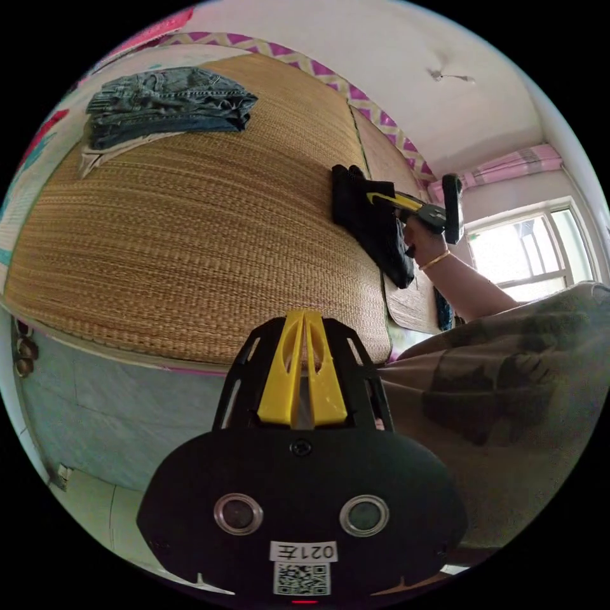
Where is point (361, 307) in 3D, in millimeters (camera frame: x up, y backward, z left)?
(9, -480, -152)

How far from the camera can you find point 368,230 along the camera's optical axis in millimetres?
513

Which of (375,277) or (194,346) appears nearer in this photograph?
(194,346)

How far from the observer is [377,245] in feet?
1.77

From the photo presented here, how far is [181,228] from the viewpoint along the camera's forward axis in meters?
0.25

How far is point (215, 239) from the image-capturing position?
28.0 centimetres

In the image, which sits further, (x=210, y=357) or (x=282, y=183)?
(x=282, y=183)

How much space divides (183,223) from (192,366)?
0.788 feet

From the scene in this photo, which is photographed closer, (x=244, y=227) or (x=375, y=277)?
(x=244, y=227)

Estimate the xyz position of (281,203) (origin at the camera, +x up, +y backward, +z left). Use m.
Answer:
(0.249, -0.372, 0.056)

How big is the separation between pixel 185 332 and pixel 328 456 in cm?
26.9

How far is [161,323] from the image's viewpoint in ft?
0.70

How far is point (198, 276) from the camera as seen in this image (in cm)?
25.9

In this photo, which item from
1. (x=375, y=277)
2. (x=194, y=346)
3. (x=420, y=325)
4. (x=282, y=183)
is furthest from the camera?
(x=420, y=325)

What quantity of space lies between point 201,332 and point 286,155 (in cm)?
51.5

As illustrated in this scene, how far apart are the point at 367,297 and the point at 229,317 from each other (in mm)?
384

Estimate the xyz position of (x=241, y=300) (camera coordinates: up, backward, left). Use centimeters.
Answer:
(1.8, -29.5, 11.1)

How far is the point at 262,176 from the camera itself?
0.35 metres

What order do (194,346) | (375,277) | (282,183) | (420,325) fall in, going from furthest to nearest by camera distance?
(420,325)
(375,277)
(282,183)
(194,346)

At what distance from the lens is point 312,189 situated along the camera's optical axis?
0.44 m

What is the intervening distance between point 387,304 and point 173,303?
59.1cm

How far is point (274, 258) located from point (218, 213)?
142 millimetres

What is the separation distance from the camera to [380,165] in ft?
2.84
